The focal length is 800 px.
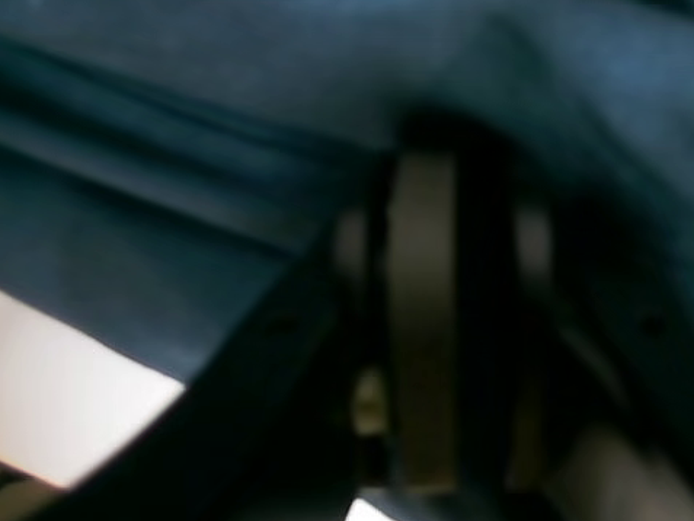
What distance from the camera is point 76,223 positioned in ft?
0.454

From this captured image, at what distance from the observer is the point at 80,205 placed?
0.452 ft

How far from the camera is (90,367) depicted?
16.4 cm

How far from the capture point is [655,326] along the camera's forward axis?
0.079m

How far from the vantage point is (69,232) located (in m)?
0.139

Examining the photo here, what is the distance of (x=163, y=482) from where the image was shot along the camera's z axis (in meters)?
0.065

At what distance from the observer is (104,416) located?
167 mm

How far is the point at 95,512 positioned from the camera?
6.3cm
